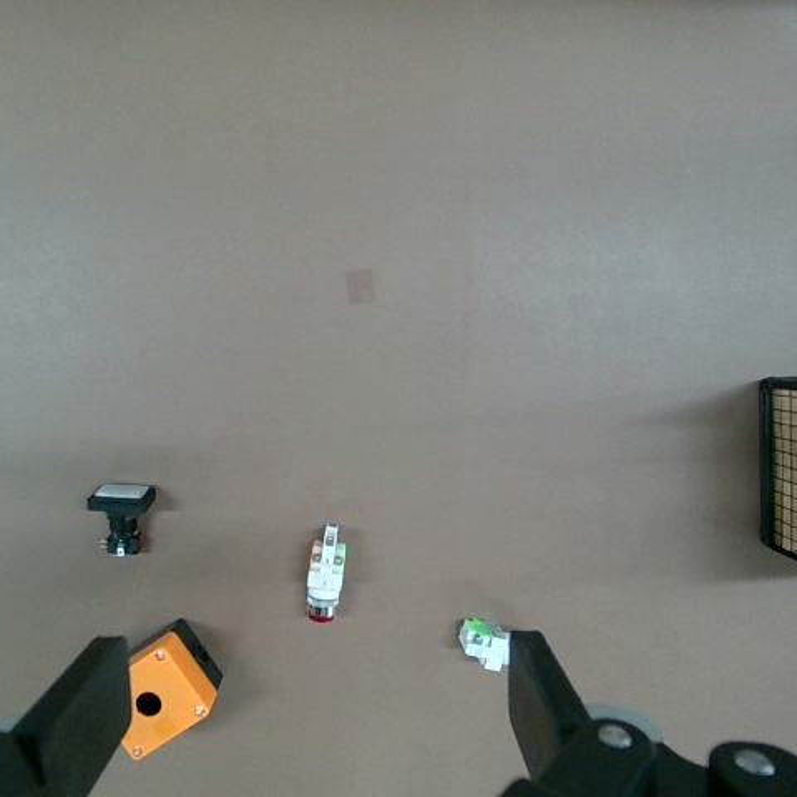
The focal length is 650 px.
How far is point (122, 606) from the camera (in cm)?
59.2
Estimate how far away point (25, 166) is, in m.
0.557
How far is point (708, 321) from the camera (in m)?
0.580
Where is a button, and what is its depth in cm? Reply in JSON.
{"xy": [326, 575], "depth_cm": 55.5}
